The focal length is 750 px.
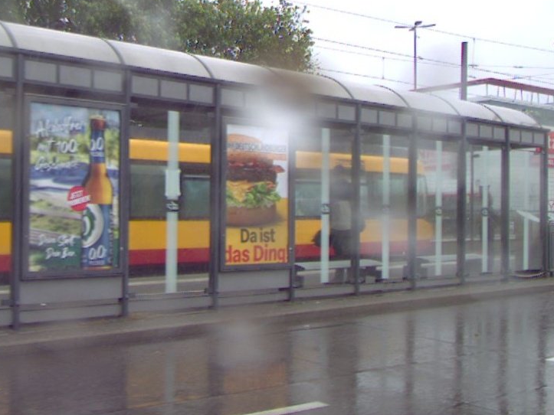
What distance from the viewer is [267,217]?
33.1 ft

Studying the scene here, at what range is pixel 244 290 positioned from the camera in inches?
389

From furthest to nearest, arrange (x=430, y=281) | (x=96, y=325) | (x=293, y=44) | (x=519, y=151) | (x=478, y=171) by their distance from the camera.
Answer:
(x=293, y=44), (x=519, y=151), (x=478, y=171), (x=430, y=281), (x=96, y=325)

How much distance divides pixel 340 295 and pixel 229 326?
7.29 feet

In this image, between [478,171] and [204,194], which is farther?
[478,171]

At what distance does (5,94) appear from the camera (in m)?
7.40

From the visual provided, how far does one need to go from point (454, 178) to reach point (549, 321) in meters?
4.30

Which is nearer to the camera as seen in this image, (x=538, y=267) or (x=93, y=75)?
(x=93, y=75)

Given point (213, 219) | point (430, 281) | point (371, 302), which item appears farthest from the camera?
point (430, 281)

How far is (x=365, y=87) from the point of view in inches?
475

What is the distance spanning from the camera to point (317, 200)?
10.9 metres

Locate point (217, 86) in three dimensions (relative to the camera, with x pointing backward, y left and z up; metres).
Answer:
(-9.51, 0.75, 1.45)

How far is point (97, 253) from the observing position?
8.16 metres

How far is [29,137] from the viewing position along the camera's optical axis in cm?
750

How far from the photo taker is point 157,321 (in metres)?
8.02

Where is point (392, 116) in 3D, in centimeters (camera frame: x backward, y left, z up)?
(-1212, -169, 135)

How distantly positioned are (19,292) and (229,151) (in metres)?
3.33

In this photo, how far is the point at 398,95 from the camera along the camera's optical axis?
1245 cm

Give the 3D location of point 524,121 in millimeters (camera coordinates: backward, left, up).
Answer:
(-14962, -4373, 1519)

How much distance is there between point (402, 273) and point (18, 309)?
6.69 m

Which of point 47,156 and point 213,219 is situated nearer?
point 47,156

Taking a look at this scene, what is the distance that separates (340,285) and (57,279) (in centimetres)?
480

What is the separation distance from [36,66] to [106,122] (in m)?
1.01
